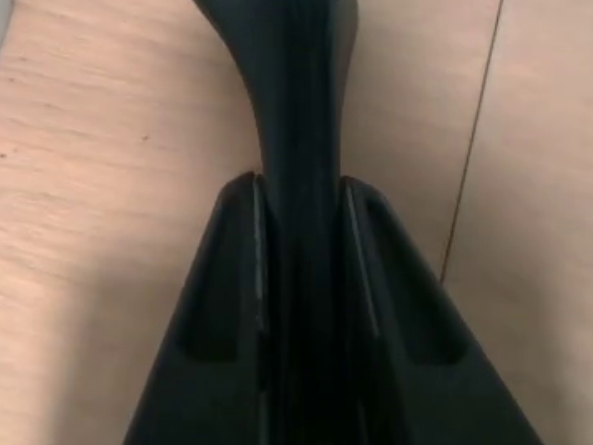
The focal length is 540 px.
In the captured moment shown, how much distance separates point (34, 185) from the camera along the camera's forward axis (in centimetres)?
15.4

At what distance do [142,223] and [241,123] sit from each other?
0.144ft

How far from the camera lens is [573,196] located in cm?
17.1

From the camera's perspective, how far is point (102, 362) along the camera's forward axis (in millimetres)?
137

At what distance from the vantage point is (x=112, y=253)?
149 mm

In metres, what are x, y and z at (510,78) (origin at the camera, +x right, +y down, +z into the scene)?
(0.073, -0.049, 0.189)

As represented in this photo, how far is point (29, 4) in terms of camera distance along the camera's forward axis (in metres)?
0.175

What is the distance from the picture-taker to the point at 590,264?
0.530 feet

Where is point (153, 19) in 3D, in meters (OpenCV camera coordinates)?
(-0.049, -0.069, 0.179)

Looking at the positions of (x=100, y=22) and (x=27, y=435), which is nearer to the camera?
(x=27, y=435)

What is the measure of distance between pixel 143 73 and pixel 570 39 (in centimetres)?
14.9

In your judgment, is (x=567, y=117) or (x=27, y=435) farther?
(x=567, y=117)

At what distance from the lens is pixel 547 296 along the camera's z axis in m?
0.156

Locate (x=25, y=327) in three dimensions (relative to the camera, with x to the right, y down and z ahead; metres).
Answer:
(-0.072, 0.028, 0.138)

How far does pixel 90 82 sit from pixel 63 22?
0.084 feet

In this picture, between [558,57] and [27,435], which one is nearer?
[27,435]

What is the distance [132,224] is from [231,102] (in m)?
0.050

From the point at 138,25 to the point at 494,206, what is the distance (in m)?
0.129

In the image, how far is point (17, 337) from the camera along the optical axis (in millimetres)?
137

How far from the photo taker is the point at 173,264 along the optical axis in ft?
0.489
